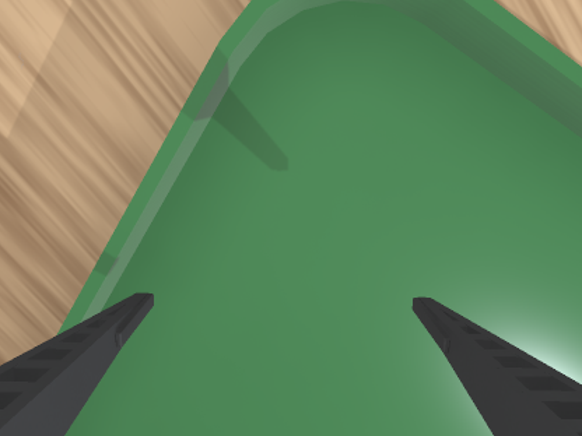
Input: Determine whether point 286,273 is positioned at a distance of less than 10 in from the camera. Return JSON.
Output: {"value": true}
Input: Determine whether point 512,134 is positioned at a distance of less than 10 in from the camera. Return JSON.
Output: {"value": true}
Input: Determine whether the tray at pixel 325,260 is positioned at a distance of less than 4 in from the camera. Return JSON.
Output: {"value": false}
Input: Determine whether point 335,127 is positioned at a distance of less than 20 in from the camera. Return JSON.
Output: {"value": true}
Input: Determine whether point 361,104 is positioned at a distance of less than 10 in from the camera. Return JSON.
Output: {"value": true}
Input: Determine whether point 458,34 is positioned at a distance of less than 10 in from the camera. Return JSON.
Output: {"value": true}
